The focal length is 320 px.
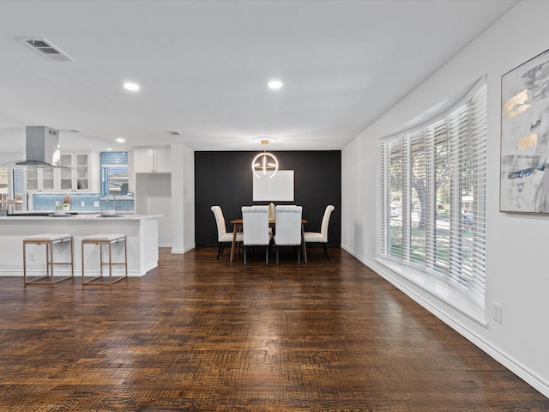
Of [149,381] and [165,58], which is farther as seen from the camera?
[165,58]

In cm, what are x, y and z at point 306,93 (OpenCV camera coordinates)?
(36, -126, 360)

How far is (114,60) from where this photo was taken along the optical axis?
2.76m

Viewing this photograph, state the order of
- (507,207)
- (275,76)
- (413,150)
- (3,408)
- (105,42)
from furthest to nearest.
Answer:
(413,150)
(275,76)
(105,42)
(507,207)
(3,408)

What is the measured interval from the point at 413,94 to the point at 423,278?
2.02 metres

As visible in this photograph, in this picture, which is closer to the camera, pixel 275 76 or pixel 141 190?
pixel 275 76

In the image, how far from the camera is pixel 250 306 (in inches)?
131

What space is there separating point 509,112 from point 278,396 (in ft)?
7.32

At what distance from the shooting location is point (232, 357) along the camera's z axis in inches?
88.0

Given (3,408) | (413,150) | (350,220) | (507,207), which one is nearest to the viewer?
(3,408)

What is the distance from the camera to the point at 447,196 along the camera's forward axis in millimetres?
3309

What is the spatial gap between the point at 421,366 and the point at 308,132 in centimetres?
429

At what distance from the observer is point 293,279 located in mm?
4543

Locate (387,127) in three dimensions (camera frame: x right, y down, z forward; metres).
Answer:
(1.54, -1.07, 4.38)

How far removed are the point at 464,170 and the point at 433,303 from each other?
1.30 m

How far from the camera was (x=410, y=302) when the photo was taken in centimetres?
344

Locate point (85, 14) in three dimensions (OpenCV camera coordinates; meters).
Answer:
(-1.22, -1.23, 2.06)

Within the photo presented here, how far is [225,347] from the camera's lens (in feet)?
7.86

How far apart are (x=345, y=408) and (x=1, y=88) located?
441 cm

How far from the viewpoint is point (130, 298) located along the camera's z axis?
3646mm

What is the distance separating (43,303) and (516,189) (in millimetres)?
4396

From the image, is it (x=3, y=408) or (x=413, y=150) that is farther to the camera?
(x=413, y=150)

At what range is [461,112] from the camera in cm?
305
